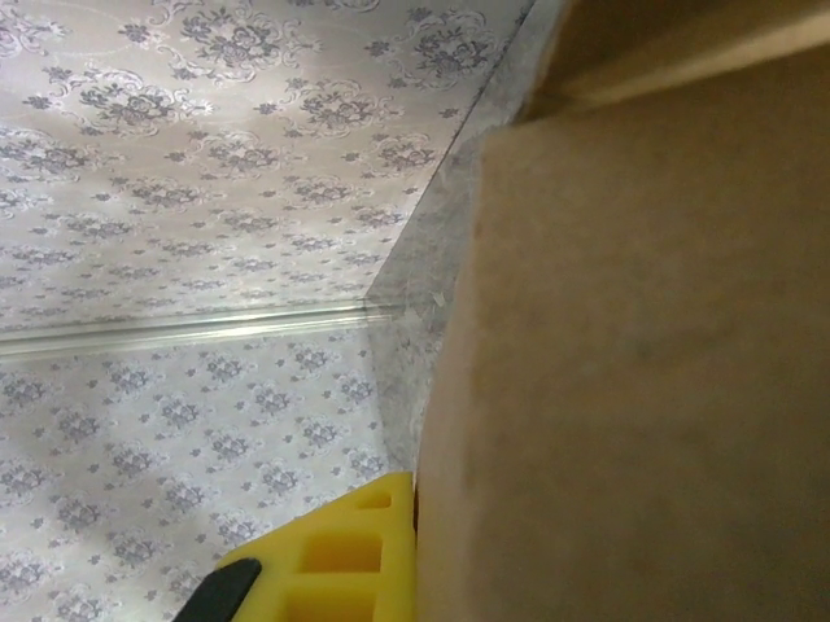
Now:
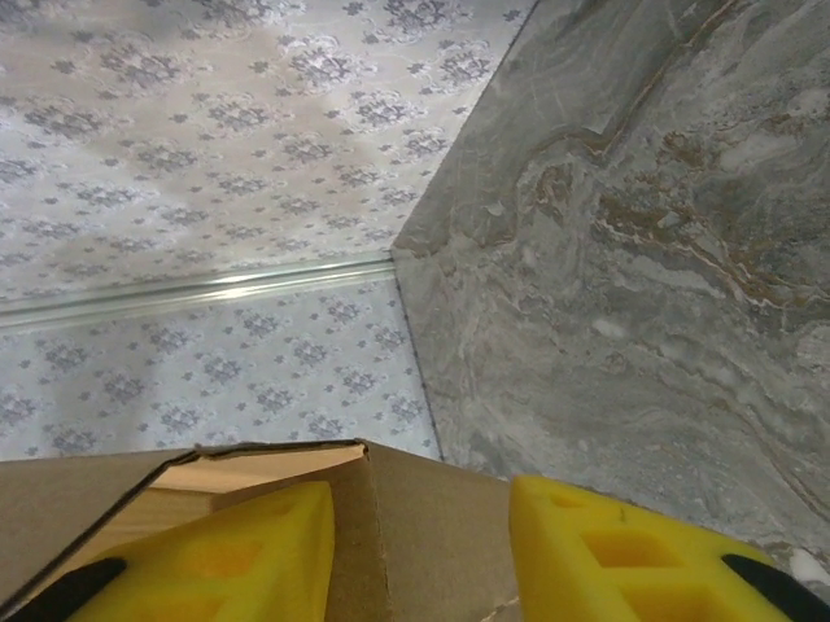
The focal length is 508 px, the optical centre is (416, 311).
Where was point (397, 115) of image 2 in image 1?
[341, 195]
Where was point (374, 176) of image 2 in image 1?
[329, 242]
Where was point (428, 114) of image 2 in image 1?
[375, 194]
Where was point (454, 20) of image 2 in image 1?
[383, 117]
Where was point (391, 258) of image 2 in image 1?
[363, 307]
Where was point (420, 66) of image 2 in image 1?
[356, 155]
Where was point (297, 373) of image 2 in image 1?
[256, 421]
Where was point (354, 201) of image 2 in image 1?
[314, 262]
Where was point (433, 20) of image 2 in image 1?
[359, 117]
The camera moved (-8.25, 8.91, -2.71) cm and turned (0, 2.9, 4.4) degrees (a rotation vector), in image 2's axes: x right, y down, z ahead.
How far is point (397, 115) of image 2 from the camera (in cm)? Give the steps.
Same point in image 1: (341, 195)
Lens distortion: small
Corrected for the turn = (341, 195) rotated by (0, -2.9, -4.4) degrees = (306, 201)
Disparity in x = 306 - 397 = -91 px
Pixels from centre = 306 - 416 = -110 px
Depth = (focal length * move right - pixels from centre * move ahead) / disparity = (508 * (-8.25) - (-110) * (-2.71)) / (-91) = (-4191 - 298.1) / (-91) = -4489.1 / (-91) = 49.3 cm
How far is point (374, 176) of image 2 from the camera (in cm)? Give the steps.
Same point in image 1: (329, 242)
Lens distortion: small
Corrected for the turn = (329, 242) rotated by (0, -2.9, -4.4) degrees = (297, 249)
Disparity in x = 297 - 374 = -77 px
Pixels from centre = 297 - 416 = -119 px
Depth = (focal length * move right - pixels from centre * move ahead) / disparity = (508 * (-8.25) - (-119) * (-2.71)) / (-77) = (-4191 - 322.49) / (-77) = -4513.49 / (-77) = 58.6 cm
